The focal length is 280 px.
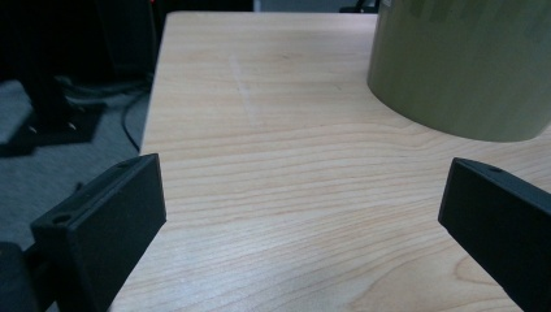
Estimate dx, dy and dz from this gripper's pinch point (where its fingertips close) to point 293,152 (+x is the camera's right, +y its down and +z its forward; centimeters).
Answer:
(0.3, -1.0, 8.7)

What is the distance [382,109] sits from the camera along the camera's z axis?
0.257 m

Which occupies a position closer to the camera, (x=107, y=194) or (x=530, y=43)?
(x=107, y=194)

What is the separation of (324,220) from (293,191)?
0.026m

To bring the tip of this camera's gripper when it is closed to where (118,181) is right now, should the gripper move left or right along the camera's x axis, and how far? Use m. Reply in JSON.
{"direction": "left", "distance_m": 0.049}

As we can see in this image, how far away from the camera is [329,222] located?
6.16 inches

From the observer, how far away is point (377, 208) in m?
0.167

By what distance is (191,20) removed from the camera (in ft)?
1.399

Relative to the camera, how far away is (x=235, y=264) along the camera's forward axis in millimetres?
135

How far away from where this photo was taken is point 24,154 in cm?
103.0

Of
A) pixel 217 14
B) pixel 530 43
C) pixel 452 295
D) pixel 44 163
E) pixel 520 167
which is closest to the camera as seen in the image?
pixel 452 295

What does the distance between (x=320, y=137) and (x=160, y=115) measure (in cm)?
12.9

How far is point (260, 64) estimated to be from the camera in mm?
317

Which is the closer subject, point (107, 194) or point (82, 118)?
point (107, 194)

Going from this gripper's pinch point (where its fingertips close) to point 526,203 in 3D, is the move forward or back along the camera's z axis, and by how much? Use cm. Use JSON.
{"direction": "back", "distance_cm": 5.0}

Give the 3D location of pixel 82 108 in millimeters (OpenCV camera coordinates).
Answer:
(-875, -217, 1268)

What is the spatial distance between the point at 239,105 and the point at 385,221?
15.0 cm

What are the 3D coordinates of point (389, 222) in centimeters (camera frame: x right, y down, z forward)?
(6.4, 3.8, 15.9)

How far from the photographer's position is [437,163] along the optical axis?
203mm

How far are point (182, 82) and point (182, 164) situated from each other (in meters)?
0.119

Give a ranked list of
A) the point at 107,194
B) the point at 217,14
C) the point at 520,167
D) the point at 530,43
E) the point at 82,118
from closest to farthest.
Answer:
the point at 107,194, the point at 530,43, the point at 520,167, the point at 217,14, the point at 82,118

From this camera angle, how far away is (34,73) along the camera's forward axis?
103.9 centimetres

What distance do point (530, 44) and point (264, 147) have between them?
0.189 m

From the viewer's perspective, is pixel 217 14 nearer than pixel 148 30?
Yes

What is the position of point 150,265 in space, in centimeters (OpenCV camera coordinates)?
(-5.9, 5.1, 13.1)

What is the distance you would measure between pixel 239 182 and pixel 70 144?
1191 mm

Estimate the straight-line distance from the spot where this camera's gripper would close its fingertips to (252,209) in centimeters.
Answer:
5.6
